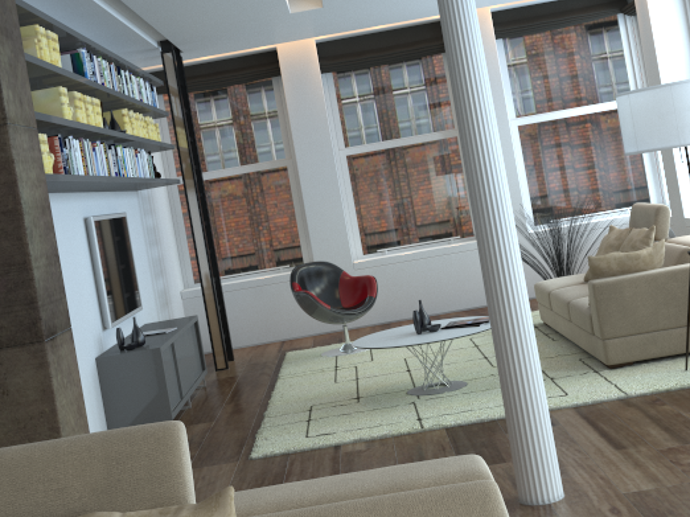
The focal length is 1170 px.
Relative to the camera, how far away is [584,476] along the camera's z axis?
5.35 meters

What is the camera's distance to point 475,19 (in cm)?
496

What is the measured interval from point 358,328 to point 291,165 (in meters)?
1.85

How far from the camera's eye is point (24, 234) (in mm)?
5285

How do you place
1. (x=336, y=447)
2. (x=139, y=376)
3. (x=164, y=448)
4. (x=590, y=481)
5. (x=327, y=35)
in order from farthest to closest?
(x=327, y=35) → (x=139, y=376) → (x=336, y=447) → (x=590, y=481) → (x=164, y=448)

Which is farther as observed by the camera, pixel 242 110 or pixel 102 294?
pixel 242 110

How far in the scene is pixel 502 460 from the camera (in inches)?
231

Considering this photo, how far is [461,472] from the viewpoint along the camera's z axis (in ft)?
9.97

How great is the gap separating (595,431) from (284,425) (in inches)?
87.3

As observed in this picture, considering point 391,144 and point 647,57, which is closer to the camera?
point 647,57

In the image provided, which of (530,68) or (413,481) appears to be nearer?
(413,481)

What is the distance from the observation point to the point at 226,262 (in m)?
12.4

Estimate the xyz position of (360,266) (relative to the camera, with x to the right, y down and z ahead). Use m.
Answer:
(0.15, 0.08, 12.09)

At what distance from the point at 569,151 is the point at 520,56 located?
1.12 metres

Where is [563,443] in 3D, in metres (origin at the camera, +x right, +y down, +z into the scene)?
(1.10, 0.93, 6.01)

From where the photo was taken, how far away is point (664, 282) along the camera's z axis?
298 inches

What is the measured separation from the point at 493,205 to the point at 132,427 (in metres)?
2.36

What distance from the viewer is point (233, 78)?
39.9 feet

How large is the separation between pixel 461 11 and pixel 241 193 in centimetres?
763

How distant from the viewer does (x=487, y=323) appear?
25.7 ft

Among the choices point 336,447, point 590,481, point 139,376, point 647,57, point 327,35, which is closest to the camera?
point 590,481

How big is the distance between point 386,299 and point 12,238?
23.3 ft

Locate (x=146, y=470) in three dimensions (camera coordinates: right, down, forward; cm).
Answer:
(-50, 53, 297)
